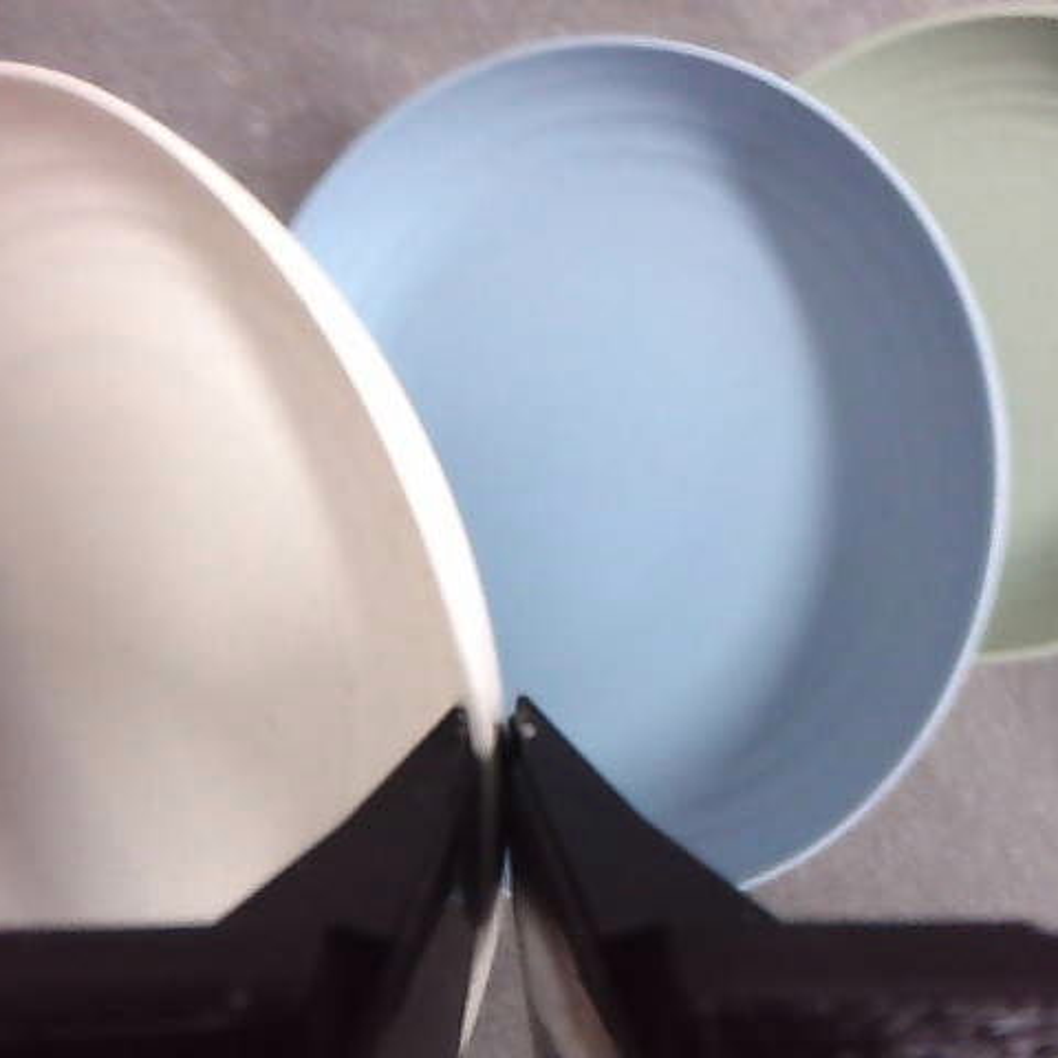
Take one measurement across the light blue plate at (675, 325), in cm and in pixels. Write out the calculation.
Physical span ≈ 18.0 cm
Opposite edges: (534, 48), (877, 793)
Span in pixels = √((877 - 534)² + (793 - 48)²) = 820 px
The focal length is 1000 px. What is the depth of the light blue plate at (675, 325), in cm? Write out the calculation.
Distance = focal length × physical span / span in pixels = 1000 × 18.0 / 820 = 22.0 cm
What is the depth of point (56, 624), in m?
0.188
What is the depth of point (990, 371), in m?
0.186
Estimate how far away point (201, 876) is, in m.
0.178
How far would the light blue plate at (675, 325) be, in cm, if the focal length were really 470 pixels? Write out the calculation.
Distance = focal length × physical span / span in pixels = 470 × 18.0 / 820 = 10.3 cm
